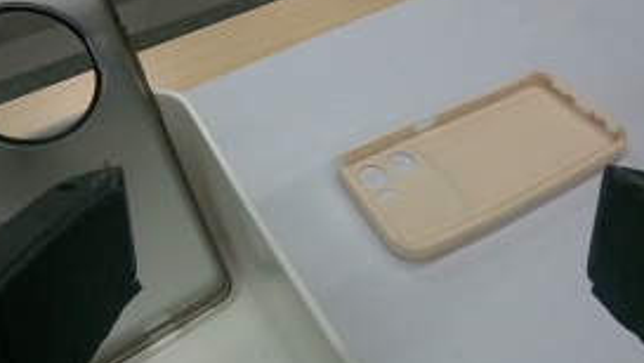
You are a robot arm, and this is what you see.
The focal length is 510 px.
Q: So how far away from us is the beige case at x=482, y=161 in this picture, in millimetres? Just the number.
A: 314
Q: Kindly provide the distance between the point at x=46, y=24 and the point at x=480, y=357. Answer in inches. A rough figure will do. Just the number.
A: 73
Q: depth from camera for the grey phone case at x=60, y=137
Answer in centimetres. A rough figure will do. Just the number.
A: 20
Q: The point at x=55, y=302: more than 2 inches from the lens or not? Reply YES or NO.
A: YES
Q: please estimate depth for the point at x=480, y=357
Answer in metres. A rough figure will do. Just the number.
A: 0.24
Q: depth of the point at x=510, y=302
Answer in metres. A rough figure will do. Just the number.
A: 0.26
